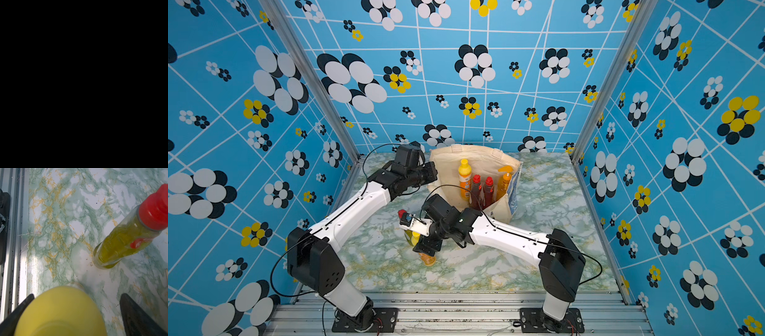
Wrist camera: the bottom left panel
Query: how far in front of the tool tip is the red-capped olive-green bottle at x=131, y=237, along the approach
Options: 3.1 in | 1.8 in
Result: 1.8 in
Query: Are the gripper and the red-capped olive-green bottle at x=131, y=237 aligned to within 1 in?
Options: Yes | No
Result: No
